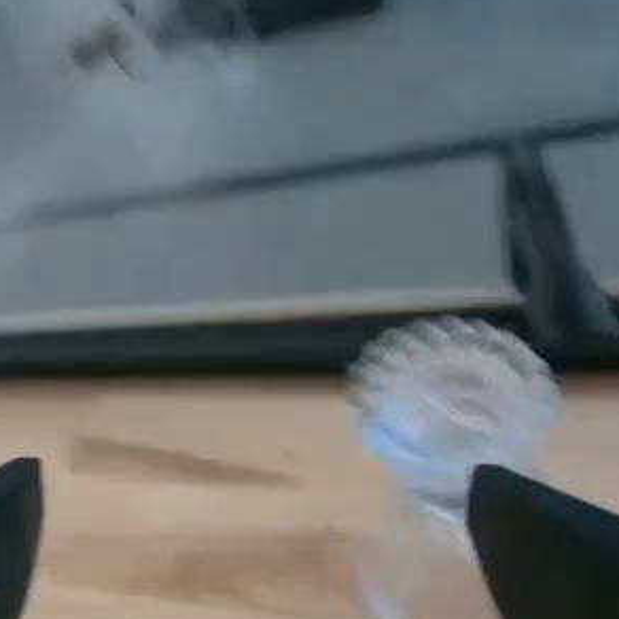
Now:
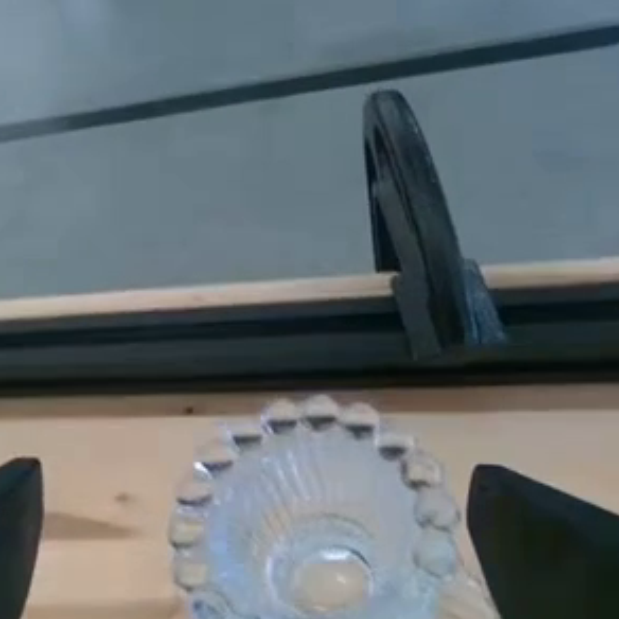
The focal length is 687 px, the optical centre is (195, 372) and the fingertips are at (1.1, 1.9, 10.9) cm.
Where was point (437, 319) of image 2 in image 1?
[560, 315]
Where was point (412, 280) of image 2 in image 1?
[538, 287]
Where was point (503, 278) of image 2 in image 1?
out of view
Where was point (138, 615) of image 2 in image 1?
[298, 541]
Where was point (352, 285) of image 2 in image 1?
[487, 292]
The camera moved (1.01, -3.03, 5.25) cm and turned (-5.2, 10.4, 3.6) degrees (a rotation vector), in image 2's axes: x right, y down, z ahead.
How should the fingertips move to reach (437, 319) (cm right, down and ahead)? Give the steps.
Same point in image 1: (560, 315)
Lens distortion: small
Without the rotation = (560, 315) rotated by (5.2, -10.4, -3.6) degrees = (410, 240)
Shift in y = 240 − 319 = -79 px
Pixels from centre = 240 − 372 = -132 px
Depth = (focal length × move down − pixels from centre × move ahead) / shift = (687 × (-3.03) − (-132) × 5.25) / (-79) = (-2081.61 − (-693)) / (-79) = -1388.61 / (-79) = 17.6 cm
Right of the camera = (x − centre x) × depth / focal length = (437 − 195) × 17.6 / 687 = 6.2 cm
Down from the camera = (y − centre y) × depth / focal length = (319 − 372) × 17.6 / 687 = -1.4 cm
Offset = (right, down, depth) − fingertips = (6.2, -1.4, 17.6) − (1.1, 1.9, 10.9) = (5.1, -3.3, 6.7) cm
Between the fingers? no
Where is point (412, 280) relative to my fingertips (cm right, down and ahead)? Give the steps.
Same point in image 1: (538, 287)
Lens distortion: small
Without the rotation = (538, 287) rotated by (5.2, -10.4, -3.6) degrees = (390, 214)
Shift in y = 214 − 280 = -66 px
Pixels from centre = 214 − 372 = -158 px
Depth = (focal length × move down − pixels from centre × move ahead) / shift = (687 × (-3.03) − (-158) × 5.25) / (-66) = (-2081.61 − (-829.5)) / (-66) = -1252.11 / (-66) = 19.0 cm
Right of the camera = (x − centre x) × depth / focal length = (412 − 195) × 19.0 / 687 = 6.0 cm
Down from the camera = (y − centre y) × depth / focal length = (280 − 372) × 19.0 / 687 = -2.5 cm
Offset = (right, down, depth) − fingertips = (6.0, -2.5, 19.0) − (1.1, 1.9, 10.9) = (4.9, -4.4, 8.1) cm
Between the fingers? no
